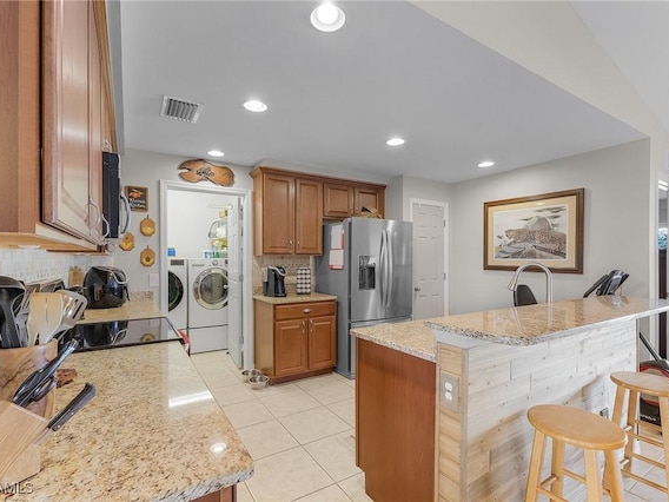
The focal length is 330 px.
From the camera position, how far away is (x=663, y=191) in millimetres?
3554

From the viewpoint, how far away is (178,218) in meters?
4.99

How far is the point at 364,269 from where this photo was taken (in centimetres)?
377

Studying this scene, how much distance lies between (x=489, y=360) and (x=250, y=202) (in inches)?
123

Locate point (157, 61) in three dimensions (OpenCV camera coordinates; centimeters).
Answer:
(-97, -103, 178)

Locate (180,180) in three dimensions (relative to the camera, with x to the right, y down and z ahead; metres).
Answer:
(-1.63, -0.74, 3.46)

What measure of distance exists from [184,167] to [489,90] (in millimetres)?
2919

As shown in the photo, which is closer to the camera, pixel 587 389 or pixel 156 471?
pixel 156 471

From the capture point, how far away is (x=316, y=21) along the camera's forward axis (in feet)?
4.91

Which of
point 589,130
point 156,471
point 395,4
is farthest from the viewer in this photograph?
point 589,130

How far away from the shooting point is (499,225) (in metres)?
4.11

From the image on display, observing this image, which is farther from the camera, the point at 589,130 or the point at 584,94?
the point at 589,130

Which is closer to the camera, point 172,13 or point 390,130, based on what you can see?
point 172,13

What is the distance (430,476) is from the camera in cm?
149

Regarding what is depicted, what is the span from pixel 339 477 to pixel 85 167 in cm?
212

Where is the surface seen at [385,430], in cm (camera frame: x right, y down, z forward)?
(27, 94, 174)

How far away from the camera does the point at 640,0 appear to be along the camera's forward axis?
2.21m

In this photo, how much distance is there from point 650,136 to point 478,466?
3.30 metres

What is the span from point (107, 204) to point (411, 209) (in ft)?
12.0

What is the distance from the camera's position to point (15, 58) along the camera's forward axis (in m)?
0.48

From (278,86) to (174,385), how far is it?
1.78m

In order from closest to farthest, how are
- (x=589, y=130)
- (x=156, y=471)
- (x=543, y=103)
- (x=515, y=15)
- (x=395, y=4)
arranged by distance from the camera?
1. (x=156, y=471)
2. (x=395, y=4)
3. (x=515, y=15)
4. (x=543, y=103)
5. (x=589, y=130)

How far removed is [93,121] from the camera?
1.01 metres
